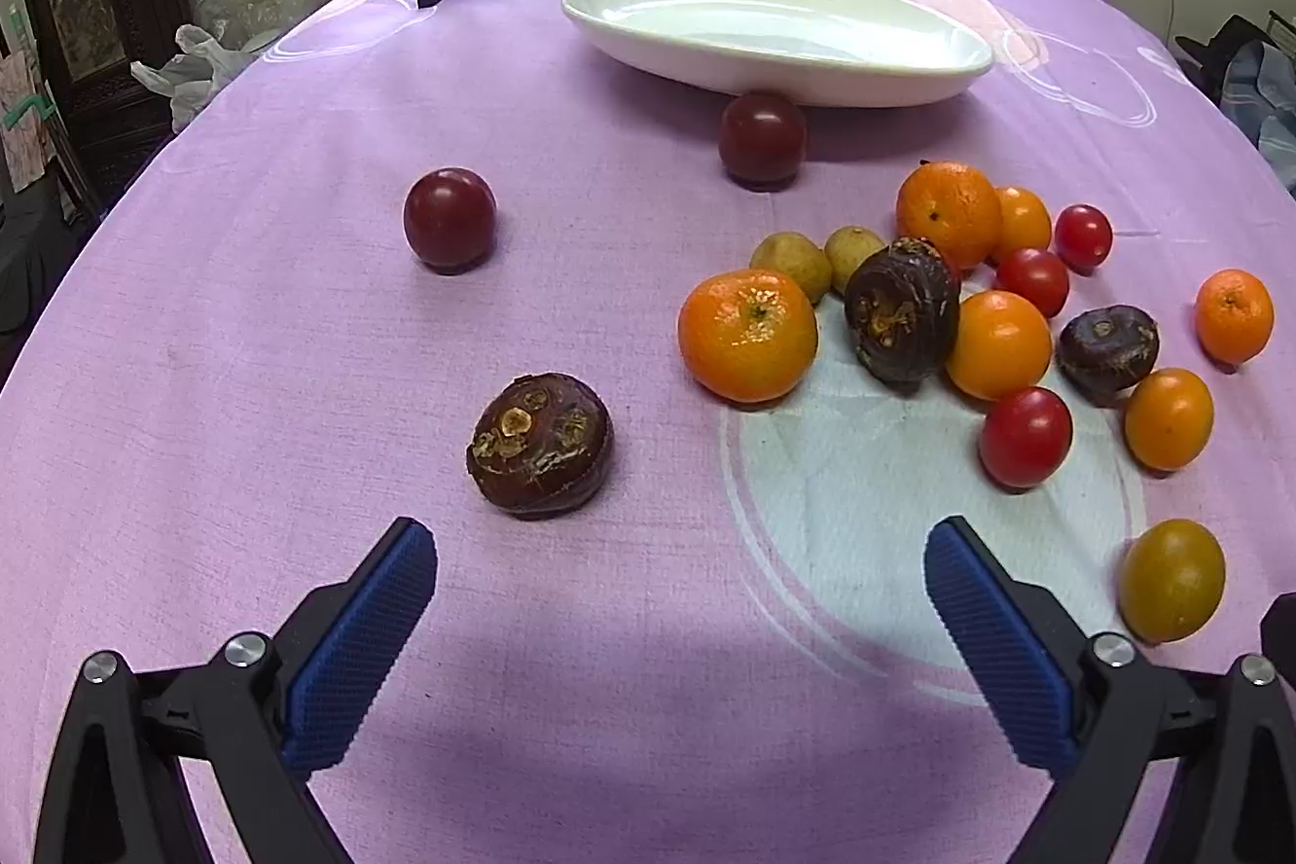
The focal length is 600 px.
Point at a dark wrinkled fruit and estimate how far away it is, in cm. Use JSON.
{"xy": [538, 457], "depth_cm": 15.3}
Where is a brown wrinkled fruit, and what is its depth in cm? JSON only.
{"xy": [1105, 347], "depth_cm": 17.6}
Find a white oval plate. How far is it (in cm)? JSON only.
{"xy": [813, 40], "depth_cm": 35.0}
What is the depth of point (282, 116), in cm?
29.7
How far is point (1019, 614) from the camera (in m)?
0.074
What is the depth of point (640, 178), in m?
0.257
